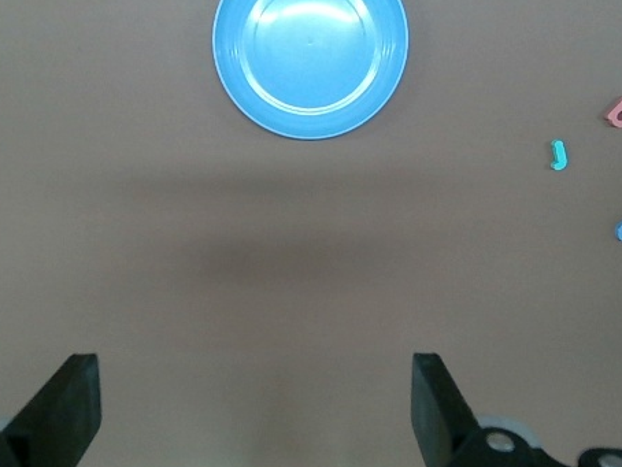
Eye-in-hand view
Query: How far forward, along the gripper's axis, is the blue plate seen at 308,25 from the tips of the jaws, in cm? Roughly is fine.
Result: About 40 centimetres
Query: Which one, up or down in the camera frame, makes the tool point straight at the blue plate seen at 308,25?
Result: Up
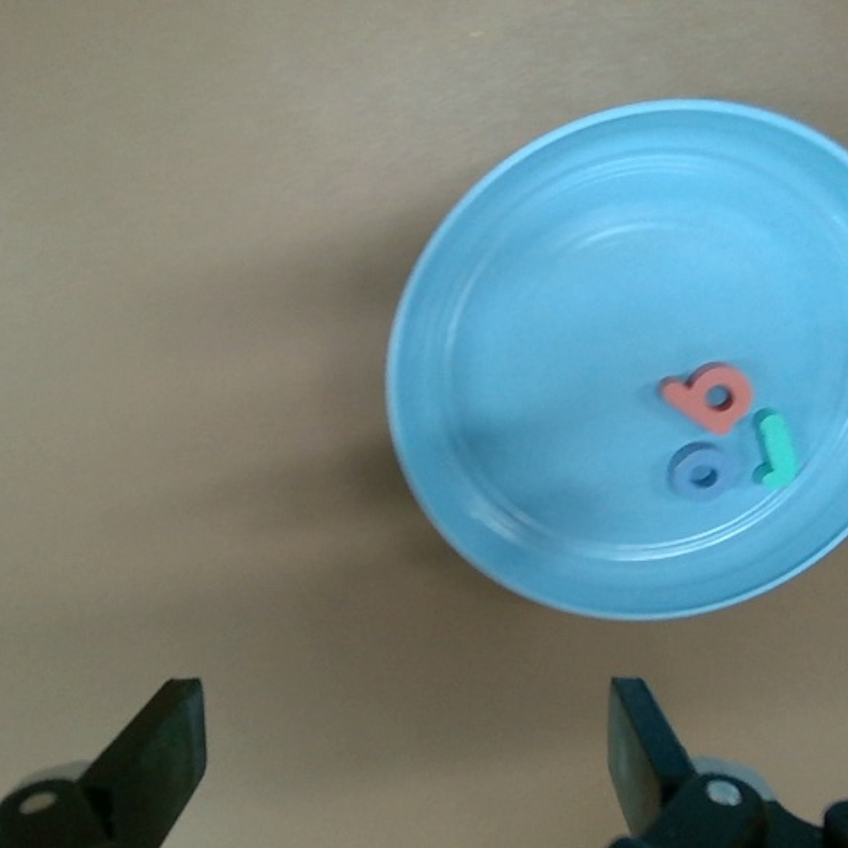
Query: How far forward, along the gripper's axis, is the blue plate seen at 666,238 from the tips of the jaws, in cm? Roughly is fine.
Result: About 10 centimetres
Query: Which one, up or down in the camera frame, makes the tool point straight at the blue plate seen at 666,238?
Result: Up
